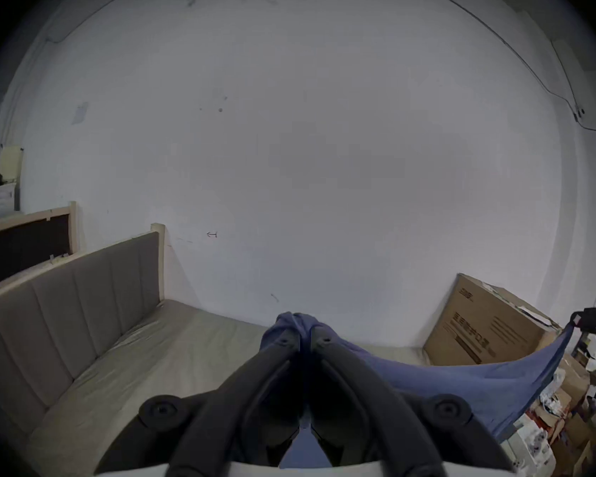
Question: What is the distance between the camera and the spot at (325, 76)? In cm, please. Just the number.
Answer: 68.3

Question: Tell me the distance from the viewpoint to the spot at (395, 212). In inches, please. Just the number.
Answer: 31.4

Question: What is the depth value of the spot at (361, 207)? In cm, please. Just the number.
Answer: 80.0

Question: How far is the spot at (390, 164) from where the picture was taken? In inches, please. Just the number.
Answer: 29.8

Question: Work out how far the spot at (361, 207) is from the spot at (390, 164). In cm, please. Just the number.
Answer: 22.7

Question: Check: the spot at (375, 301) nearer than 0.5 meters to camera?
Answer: no

